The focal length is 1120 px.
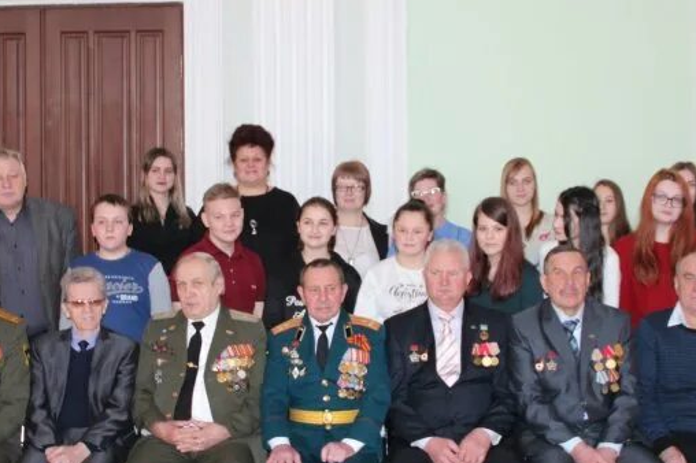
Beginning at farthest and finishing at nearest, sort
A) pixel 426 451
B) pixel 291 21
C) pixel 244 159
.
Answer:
pixel 291 21 > pixel 244 159 > pixel 426 451

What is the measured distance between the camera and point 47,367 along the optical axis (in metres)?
4.15

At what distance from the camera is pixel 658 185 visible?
454cm

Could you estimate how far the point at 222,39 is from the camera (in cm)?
617

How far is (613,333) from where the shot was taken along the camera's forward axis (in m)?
4.09

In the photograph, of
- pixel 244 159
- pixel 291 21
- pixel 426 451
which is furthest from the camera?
pixel 291 21

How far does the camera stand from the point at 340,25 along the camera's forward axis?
20.1 feet

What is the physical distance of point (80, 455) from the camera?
13.2 feet

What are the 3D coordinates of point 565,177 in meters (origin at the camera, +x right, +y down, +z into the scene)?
(1.20, -0.30, 6.15)

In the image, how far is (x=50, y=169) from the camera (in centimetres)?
656

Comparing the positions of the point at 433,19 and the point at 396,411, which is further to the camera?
the point at 433,19

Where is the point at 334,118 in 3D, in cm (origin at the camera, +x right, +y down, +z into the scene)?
(-7, -62, 610)

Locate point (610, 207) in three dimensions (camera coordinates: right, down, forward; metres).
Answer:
(1.32, -0.12, 5.59)

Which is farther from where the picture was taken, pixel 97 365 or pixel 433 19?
pixel 433 19

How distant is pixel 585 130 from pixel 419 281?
2075 mm

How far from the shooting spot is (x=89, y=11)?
6.51 metres

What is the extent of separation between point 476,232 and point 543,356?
0.67 m

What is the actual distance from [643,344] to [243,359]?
4.88 ft

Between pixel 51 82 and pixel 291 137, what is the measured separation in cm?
154

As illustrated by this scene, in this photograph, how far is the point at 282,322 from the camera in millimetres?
4328

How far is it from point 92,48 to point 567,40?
2723 millimetres

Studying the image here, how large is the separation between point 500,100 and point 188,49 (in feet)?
5.74
